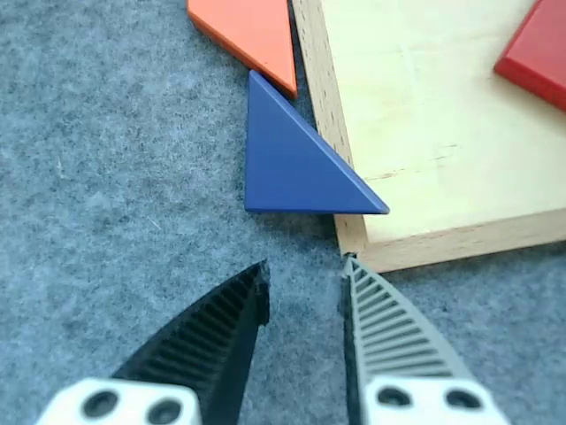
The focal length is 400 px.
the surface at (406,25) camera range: 5 in.
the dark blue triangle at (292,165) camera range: 5 in.
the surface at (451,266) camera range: 5 in.
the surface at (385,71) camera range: 5 in.
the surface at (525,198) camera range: 5 in.
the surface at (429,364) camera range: 3 in.
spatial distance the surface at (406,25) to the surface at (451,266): 3 in.
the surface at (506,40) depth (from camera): 5 in.
